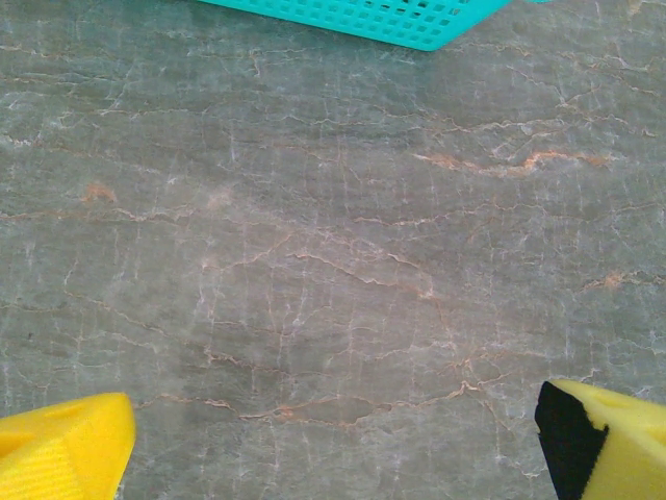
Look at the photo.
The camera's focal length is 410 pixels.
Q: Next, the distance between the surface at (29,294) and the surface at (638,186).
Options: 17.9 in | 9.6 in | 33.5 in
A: 17.9 in
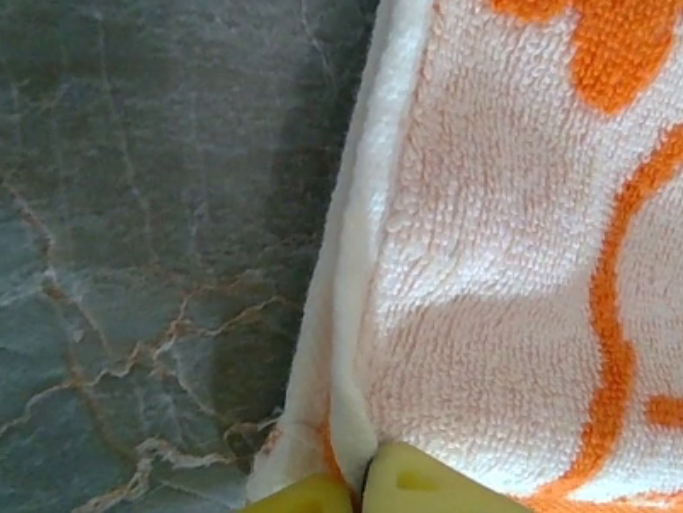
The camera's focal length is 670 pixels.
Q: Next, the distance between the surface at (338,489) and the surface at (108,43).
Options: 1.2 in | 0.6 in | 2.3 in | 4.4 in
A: 2.3 in
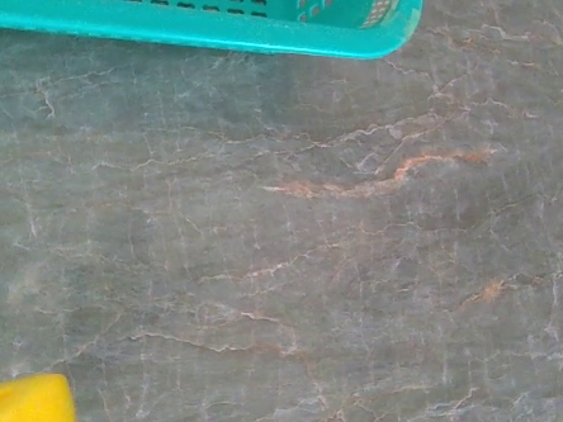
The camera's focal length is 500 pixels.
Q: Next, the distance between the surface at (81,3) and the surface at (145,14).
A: 0.9 in.
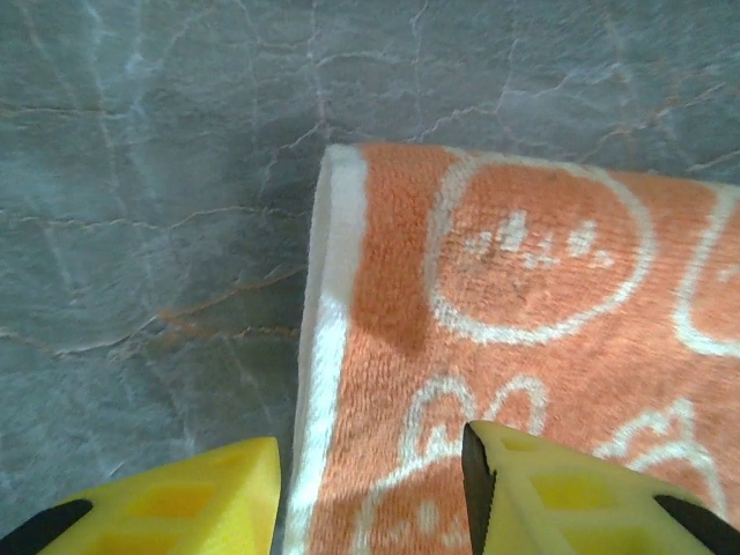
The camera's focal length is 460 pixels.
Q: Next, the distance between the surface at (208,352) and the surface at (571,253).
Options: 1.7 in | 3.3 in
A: 3.3 in
